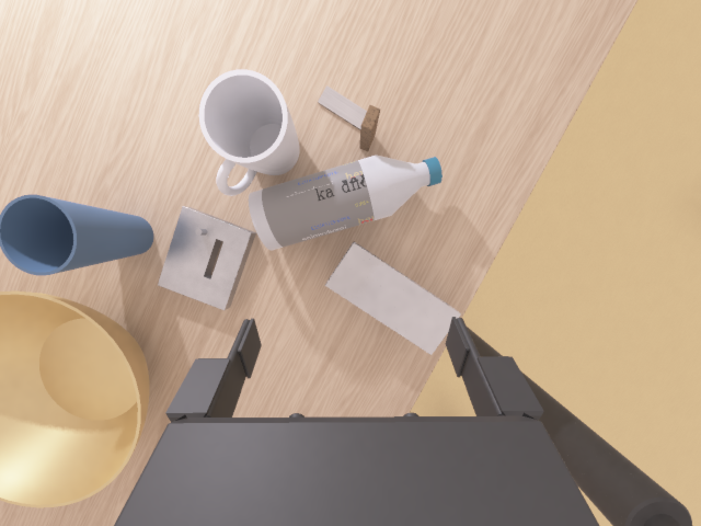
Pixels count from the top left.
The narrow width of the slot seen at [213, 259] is 1.0 cm.
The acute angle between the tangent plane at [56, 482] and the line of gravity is 28 deg.
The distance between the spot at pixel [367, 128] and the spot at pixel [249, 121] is 14.6 cm.
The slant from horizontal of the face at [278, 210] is 3 deg.
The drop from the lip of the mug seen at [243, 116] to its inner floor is 9.3 cm.
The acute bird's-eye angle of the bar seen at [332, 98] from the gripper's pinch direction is 32 deg.
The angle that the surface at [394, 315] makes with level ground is 0 deg.
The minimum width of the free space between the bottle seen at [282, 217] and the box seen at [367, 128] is 1.5 cm.
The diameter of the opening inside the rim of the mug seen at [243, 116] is 7.2 cm.
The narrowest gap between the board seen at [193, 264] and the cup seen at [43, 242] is 3.1 cm.
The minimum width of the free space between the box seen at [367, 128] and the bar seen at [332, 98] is 0.6 cm.
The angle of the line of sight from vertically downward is 6 deg.
